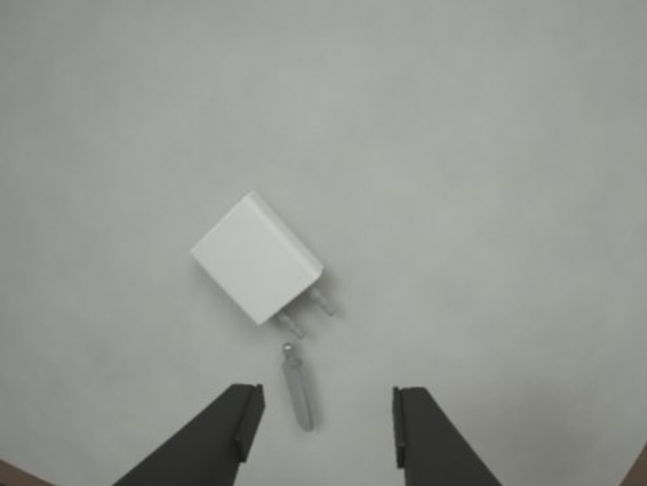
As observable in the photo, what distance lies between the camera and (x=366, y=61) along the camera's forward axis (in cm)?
15.7

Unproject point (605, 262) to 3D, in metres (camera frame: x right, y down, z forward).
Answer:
(0.133, 0.007, 0.167)

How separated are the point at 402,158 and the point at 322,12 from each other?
0.227 ft

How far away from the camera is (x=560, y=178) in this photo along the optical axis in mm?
160

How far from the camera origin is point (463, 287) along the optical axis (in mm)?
180

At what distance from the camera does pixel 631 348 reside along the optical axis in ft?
0.582

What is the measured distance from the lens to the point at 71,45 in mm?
168

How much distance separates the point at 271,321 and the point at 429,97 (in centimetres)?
12.3

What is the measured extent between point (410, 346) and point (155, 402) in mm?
153

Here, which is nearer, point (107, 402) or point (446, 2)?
point (446, 2)

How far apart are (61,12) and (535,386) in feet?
1.026

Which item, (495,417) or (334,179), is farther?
(495,417)

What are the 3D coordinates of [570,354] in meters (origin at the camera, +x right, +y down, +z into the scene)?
(0.126, 0.056, 0.183)

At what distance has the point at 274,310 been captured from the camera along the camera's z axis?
0.585 ft

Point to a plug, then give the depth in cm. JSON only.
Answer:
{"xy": [261, 262], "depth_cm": 17.3}

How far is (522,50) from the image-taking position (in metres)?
0.147

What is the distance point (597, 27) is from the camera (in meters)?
0.137
